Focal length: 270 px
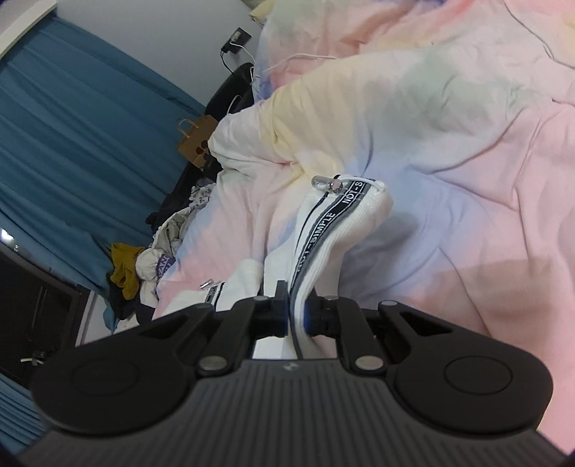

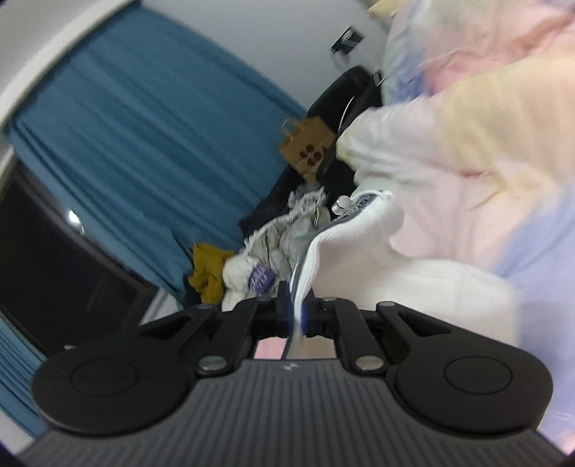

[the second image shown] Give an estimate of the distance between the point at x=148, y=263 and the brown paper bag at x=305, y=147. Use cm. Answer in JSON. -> {"answer_cm": 101.0}
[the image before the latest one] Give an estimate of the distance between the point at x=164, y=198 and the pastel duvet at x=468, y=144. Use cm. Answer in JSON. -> {"answer_cm": 162.8}
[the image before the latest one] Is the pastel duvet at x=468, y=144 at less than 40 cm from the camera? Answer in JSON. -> {"answer": true}
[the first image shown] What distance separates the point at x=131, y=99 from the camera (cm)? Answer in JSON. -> {"answer_cm": 141.5}
